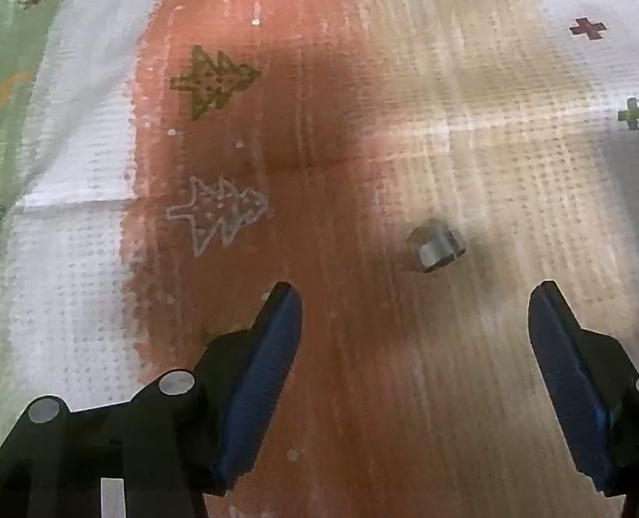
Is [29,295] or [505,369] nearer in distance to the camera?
[505,369]

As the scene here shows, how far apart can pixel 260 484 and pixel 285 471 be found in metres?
0.011

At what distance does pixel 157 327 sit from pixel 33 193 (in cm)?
9.6

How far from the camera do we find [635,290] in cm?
16.7

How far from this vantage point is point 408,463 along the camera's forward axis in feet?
0.534

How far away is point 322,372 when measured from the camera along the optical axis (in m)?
0.174

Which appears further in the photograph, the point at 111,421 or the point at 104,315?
the point at 104,315

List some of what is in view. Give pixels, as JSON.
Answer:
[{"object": "small silver ring", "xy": [435, 246]}]

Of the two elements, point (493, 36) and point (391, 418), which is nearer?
point (391, 418)

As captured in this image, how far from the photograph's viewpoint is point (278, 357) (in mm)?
112

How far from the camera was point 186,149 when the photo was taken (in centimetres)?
20.2

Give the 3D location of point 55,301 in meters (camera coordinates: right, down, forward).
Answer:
(-0.117, 0.023, 0.189)

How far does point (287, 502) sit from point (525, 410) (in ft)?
0.309

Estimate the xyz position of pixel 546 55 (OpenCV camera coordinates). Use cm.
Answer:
(10.6, -9.5, 19.4)

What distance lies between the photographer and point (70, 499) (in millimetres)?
67

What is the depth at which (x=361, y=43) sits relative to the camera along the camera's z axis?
0.679 ft

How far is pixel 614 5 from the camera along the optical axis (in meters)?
0.197

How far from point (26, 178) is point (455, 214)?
20.5cm
